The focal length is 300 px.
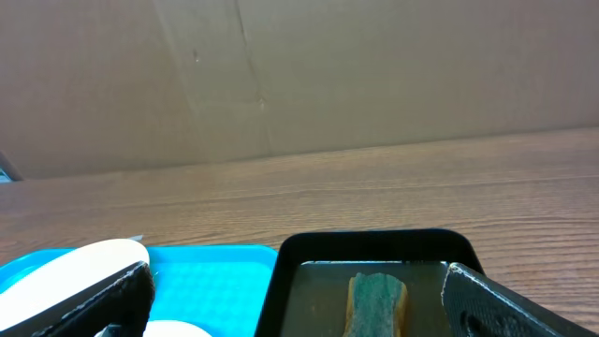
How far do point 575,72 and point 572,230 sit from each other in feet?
1.076

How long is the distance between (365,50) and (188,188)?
1.367ft

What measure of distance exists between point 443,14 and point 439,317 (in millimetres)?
456

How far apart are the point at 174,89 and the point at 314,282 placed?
1.595 ft

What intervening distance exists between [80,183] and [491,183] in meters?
0.834

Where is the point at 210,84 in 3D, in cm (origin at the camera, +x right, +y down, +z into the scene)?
(-17.2, -16.3, 60.0)

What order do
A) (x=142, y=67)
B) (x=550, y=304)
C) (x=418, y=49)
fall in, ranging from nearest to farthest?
1. (x=550, y=304)
2. (x=418, y=49)
3. (x=142, y=67)

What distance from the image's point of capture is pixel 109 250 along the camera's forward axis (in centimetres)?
39.4

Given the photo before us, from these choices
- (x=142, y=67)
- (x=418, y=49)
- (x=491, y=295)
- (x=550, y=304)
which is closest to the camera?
(x=491, y=295)

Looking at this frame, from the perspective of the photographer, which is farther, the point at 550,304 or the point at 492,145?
the point at 492,145

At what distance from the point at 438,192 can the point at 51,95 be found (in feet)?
2.675

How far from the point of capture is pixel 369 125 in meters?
0.598

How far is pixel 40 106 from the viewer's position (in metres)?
0.693

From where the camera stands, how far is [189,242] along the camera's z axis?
43.2cm

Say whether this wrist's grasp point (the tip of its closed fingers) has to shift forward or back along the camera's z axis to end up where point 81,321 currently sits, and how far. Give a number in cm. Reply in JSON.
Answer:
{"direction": "back", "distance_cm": 3.0}

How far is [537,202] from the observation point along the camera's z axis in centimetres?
38.4

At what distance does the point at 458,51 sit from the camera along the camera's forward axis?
51.2 centimetres

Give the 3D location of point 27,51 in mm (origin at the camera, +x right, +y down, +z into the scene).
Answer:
(-558, -239, 624)

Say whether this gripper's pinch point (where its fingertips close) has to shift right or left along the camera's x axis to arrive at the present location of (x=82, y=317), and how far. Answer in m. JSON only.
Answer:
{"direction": "left", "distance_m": 0.046}

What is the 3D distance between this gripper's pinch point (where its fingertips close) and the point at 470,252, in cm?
24.9

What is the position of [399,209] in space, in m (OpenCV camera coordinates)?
(0.142, 0.058, 0.421)

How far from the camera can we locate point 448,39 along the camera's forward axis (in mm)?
505

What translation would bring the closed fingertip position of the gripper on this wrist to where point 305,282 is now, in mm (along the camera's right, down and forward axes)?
(10, 89, 232)

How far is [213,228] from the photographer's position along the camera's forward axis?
17.87 inches

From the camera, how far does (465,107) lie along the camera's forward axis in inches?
21.87

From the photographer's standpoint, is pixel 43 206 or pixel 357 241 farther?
pixel 43 206
